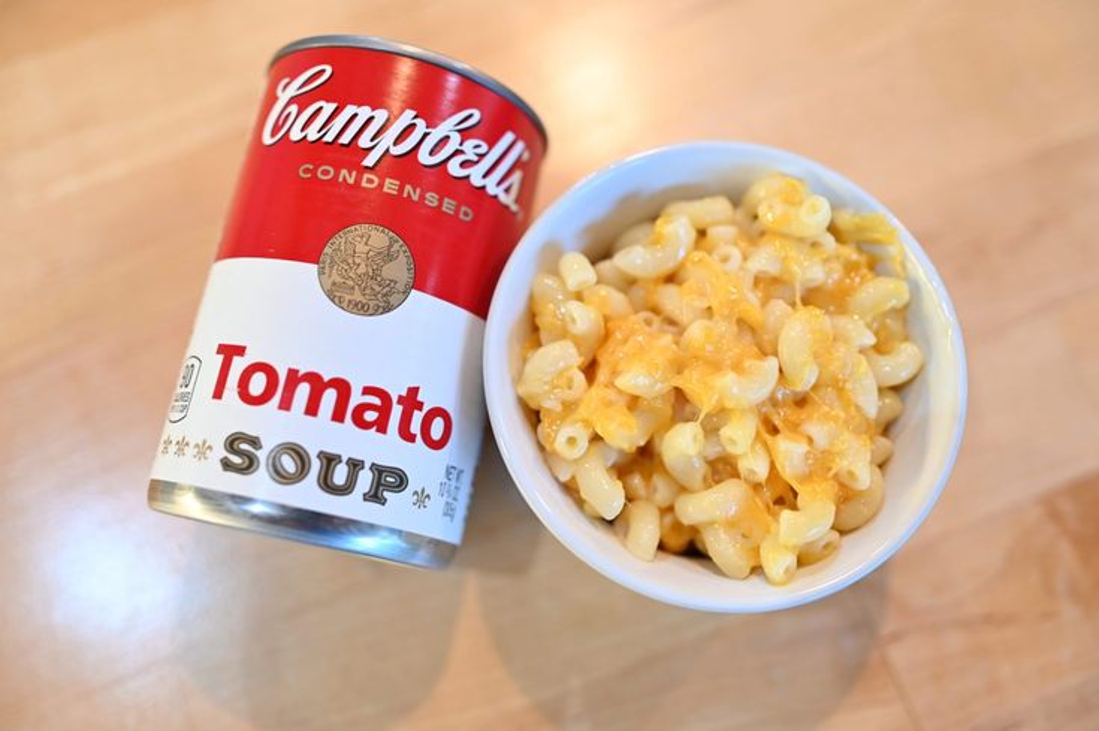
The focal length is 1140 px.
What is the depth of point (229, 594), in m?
0.288
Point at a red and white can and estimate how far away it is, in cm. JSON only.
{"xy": [355, 305], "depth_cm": 24.3}
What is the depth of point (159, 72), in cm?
32.1
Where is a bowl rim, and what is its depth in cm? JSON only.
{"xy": [568, 534], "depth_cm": 24.1}
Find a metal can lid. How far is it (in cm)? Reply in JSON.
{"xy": [422, 57], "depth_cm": 25.1}
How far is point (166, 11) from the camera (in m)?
0.327
